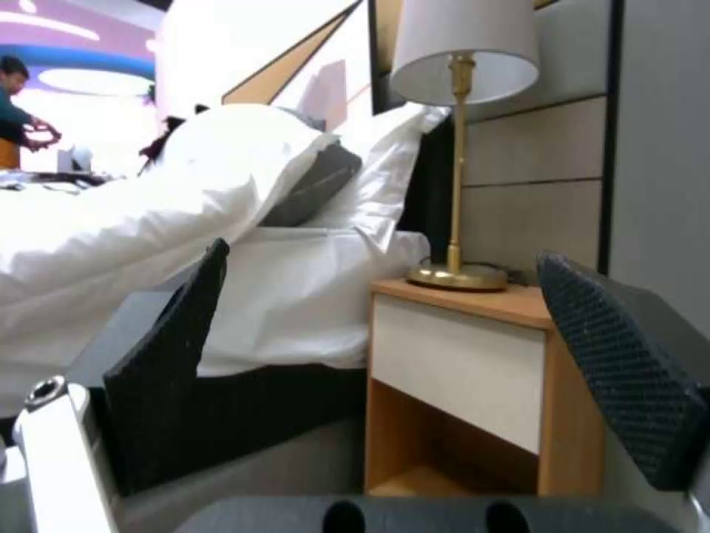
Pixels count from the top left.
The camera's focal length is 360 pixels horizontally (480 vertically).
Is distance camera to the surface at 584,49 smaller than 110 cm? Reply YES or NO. YES
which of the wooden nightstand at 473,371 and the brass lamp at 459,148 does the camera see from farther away brass lamp
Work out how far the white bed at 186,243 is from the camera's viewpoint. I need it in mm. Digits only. 555
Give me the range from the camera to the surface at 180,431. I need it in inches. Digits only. 24.2
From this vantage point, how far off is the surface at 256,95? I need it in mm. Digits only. 1912
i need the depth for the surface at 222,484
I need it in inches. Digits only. 25.4
